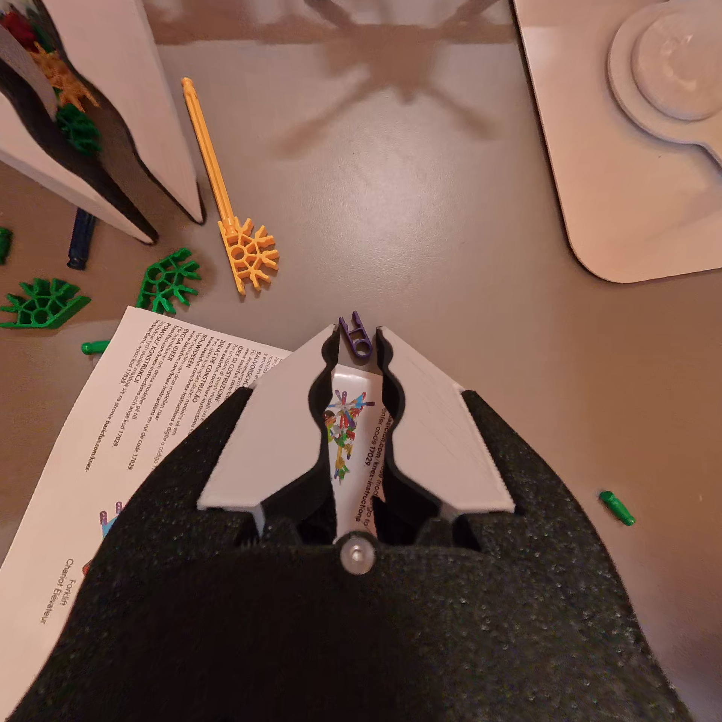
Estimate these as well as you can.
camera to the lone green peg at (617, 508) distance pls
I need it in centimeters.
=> 15.1 centimetres
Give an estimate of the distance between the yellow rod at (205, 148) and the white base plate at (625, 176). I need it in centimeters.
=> 22.8 centimetres
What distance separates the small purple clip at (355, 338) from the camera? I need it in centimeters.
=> 15.5 centimetres
